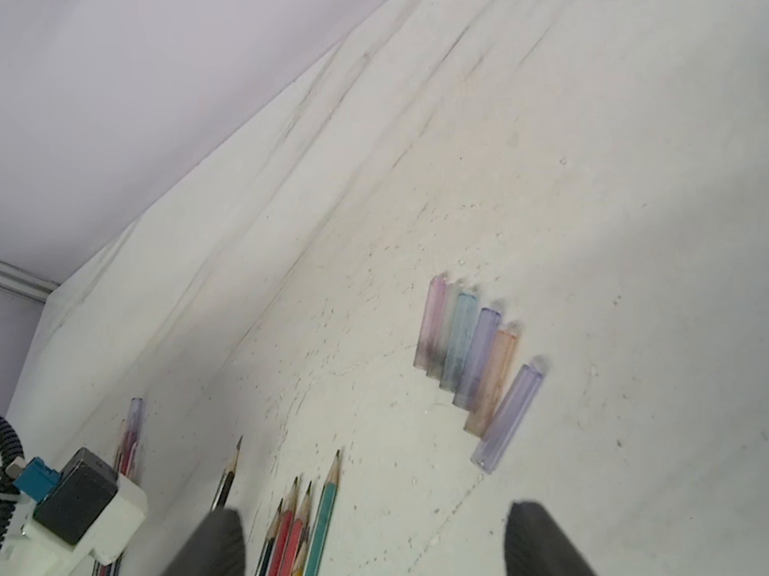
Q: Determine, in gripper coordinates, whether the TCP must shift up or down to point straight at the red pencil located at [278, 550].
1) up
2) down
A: 2)
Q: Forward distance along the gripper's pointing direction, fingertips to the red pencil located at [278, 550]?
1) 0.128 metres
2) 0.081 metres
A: 1)
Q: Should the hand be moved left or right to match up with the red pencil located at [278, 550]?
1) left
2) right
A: 1)
